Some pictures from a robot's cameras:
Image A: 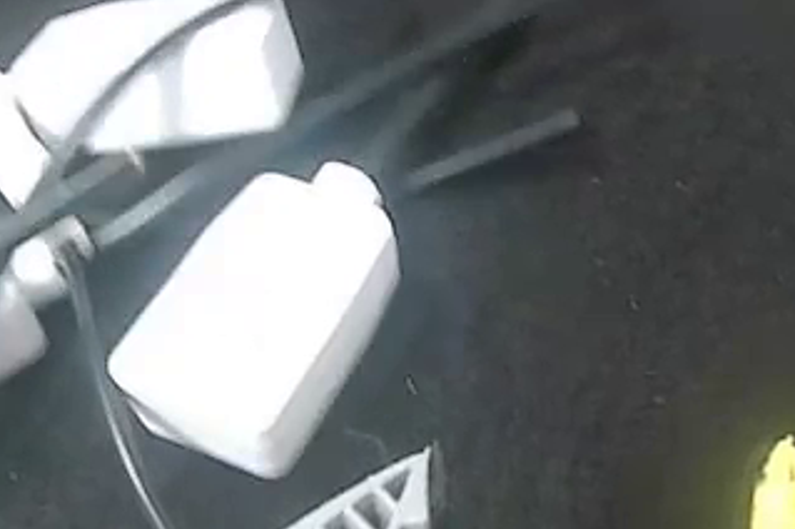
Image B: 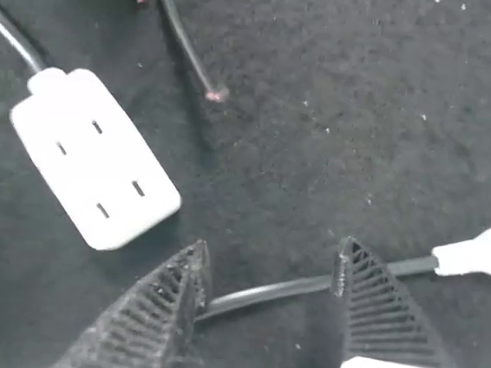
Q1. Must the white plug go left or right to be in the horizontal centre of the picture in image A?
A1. Right.

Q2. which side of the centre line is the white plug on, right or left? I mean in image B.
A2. Left.

